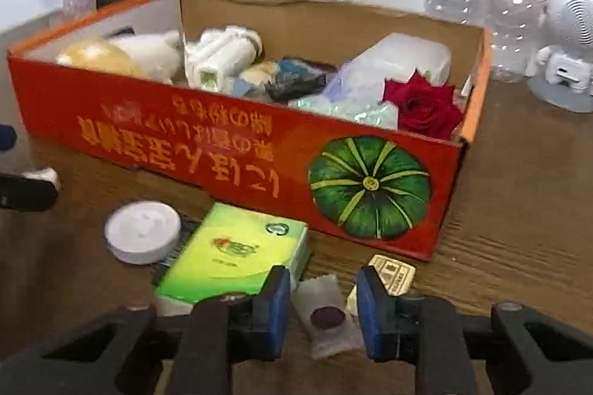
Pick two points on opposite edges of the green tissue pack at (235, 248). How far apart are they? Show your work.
Physical span ≈ 6.6 cm
Edge pixels: (171, 266), (307, 229)
Apparent span = √((307 − 171)² + (266 − 229)²) = 141 px
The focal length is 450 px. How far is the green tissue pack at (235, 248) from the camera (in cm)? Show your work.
Distance = focal length × physical span ÷ apparent span = 450 × 6.6 ÷ 141 = 21.1 cm
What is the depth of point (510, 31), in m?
0.431
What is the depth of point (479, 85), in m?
0.236
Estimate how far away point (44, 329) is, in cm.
16.8
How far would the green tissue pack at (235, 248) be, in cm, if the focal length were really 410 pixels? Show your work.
Distance = focal length × physical span ÷ apparent span = 410 × 6.6 ÷ 141 = 19.2 cm
